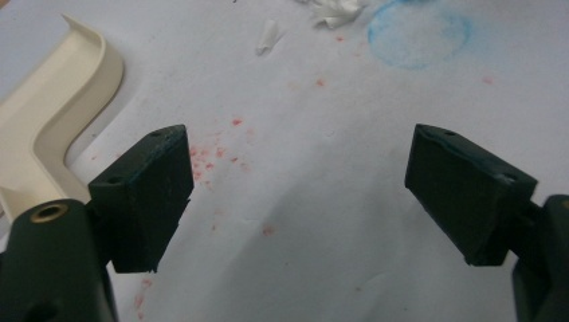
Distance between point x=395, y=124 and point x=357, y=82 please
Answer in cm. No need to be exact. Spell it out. Three centimetres
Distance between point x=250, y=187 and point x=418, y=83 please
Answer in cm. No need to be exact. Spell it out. Nine centimetres
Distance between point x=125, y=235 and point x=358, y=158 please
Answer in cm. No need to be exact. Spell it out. Nine centimetres
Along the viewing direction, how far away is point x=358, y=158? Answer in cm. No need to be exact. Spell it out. Twelve centimetres
